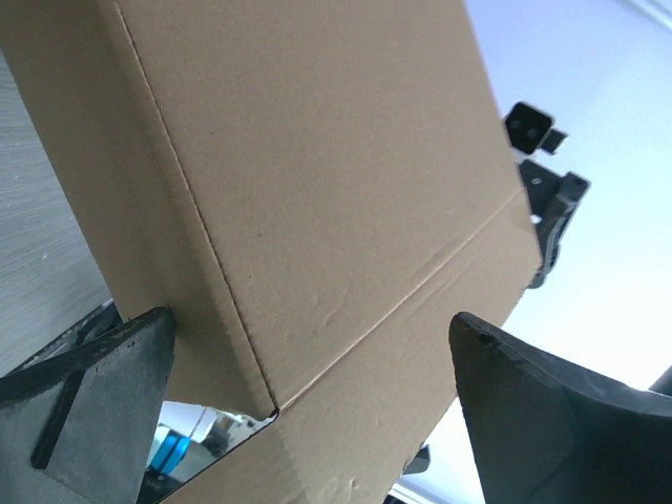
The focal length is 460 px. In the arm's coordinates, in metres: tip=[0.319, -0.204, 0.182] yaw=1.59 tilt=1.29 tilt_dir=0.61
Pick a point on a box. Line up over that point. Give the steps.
Box: at (271, 133)
Spot straight below the gripper: (311, 309)
Gap right in the image ≈ 0.043 m, after correcting for the viewing angle (in raw pixels, the point is left of the landing spot)
Gap up in the image ≈ -0.008 m, after correcting for the viewing angle (in raw pixels, the point is above the landing spot)
Image right, in the arm's axes = (cos(yaw), sin(yaw)) = (cos(1.59), sin(1.59)) = (-0.019, 1.000)
Image up, in the arm's axes = (-sin(yaw), cos(yaw)) = (-1.000, -0.019)
Move = gap right × image right + gap up × image up = 0.043 × (-0.019, 1.000) + (-0.008) × (-1.000, -0.019) = (0.007, 0.043) m
New position = tip + move = (0.319, -0.204) + (0.007, 0.043) = (0.326, -0.161) m
Length of the move = √(0.007² + 0.043²) = 0.044 m
Already lined up (within 0.02 m)? 0.044 ≥ 0.02, so no
